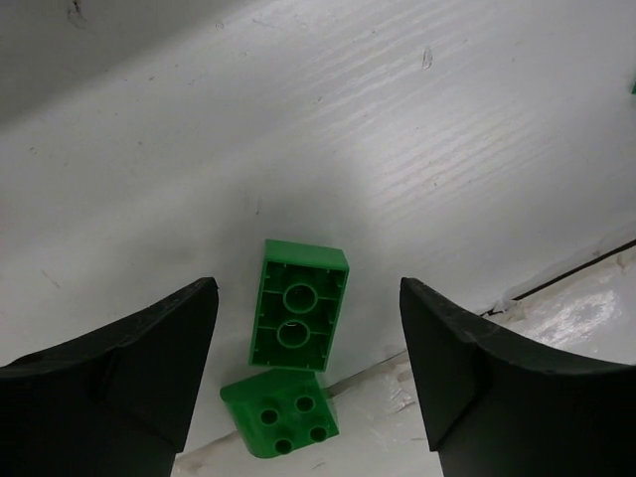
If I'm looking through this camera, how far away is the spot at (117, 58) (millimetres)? It's roughly 131 mm from the lens.
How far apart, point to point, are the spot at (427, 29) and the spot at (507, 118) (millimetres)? ~47 mm
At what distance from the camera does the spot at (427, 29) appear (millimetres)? It's roughly 138 mm from the lens.
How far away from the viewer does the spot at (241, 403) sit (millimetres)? It's 167 mm away.
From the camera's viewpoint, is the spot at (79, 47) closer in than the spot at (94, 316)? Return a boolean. True
